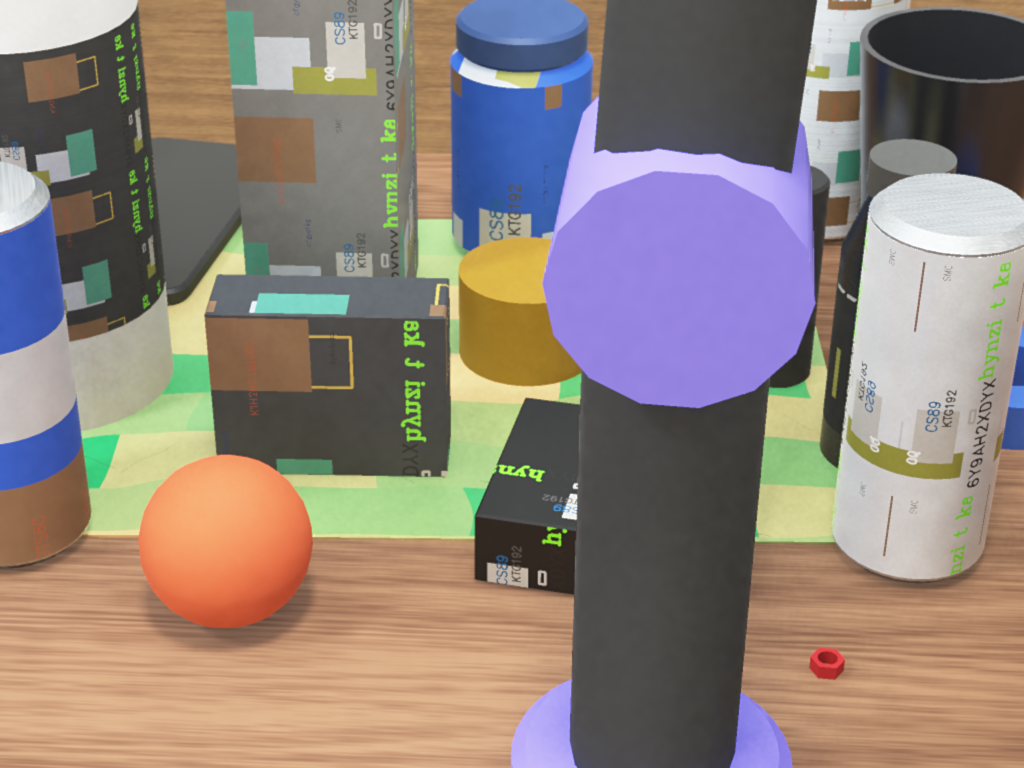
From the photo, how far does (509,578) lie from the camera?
2.154ft

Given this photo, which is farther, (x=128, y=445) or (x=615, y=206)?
(x=128, y=445)

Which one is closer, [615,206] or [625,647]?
[615,206]

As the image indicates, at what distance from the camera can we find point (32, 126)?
67.0 centimetres

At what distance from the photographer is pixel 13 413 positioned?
630 mm

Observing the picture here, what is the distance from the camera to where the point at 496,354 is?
2.507ft

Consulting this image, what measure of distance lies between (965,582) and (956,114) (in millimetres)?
198

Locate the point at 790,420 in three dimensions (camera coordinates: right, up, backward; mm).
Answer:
(108, -14, -749)

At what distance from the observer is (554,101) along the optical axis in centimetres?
80.8

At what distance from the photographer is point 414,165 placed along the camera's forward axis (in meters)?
0.817

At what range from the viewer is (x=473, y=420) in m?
0.747

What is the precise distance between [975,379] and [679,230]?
0.227 m

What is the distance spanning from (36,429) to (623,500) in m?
0.247

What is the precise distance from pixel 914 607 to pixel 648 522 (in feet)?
0.690

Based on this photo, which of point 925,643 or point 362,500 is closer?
point 925,643

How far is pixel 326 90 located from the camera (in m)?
0.715

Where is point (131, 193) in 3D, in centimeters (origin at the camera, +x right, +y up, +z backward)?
(-14.0, 7.0, -70.9)
